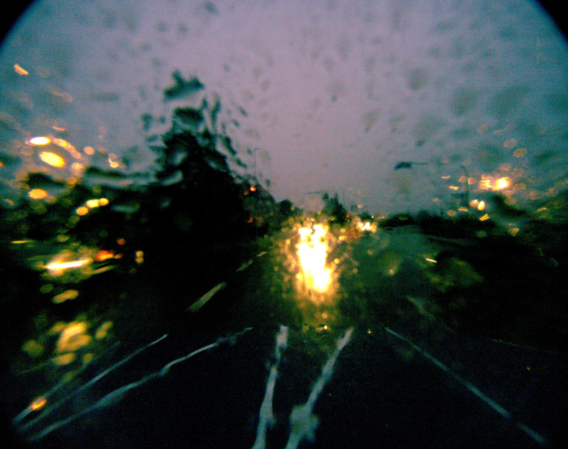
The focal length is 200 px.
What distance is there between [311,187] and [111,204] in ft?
71.4

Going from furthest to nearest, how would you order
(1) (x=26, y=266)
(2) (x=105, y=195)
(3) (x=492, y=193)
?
(2) (x=105, y=195), (3) (x=492, y=193), (1) (x=26, y=266)

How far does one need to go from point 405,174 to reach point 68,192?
4364 cm

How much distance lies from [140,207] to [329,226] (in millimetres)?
31613

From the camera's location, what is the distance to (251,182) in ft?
138

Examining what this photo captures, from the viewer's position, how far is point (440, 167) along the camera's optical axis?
15.2 m

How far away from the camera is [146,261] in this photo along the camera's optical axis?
432 inches

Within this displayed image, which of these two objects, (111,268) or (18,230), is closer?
(111,268)

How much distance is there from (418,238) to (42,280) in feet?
76.3

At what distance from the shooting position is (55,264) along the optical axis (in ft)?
15.1

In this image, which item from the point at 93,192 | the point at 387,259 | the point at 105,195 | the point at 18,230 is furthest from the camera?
the point at 105,195

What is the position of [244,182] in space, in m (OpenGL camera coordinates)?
(-7.77, 8.50, -38.20)

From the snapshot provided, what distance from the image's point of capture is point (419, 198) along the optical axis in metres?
33.0

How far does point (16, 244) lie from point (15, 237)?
20.5 ft

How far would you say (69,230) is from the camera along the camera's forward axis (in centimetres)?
2648

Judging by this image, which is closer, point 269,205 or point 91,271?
point 91,271

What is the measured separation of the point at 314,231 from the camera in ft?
58.7

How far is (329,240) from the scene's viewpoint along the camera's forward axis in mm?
18797

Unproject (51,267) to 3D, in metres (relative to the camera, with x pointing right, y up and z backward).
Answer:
(-5.30, -0.92, -4.53)

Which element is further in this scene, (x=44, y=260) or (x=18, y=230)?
(x=18, y=230)

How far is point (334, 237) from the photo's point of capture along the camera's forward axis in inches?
860

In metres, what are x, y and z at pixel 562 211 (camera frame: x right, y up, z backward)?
(44.15, 2.39, -31.73)

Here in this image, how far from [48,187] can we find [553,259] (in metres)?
45.7
